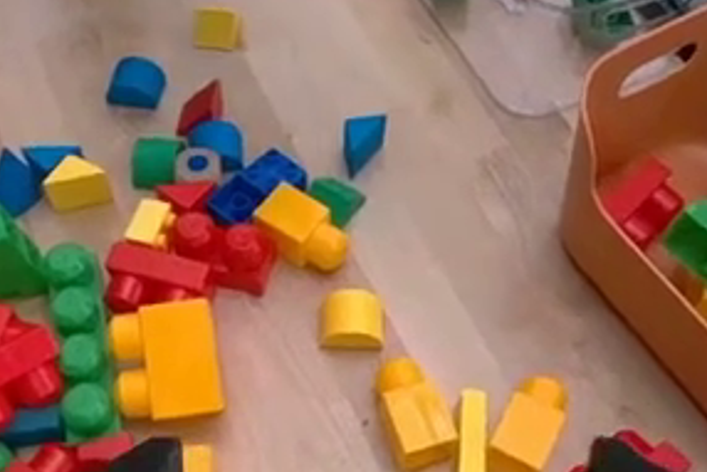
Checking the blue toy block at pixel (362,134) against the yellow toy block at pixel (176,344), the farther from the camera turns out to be the blue toy block.
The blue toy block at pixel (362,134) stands 0.03 m high.
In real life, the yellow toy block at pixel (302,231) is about 0.06 m long.
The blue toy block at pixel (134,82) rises 0.02 m from the tabletop.
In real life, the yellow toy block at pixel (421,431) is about 0.06 m long.
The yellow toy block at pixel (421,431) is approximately 0.03 m in width.
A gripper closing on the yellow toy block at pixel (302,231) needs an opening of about 0.04 m.
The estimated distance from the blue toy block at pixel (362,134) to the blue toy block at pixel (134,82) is 0.17 m.
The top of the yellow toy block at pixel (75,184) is 0.03 m above the tabletop.
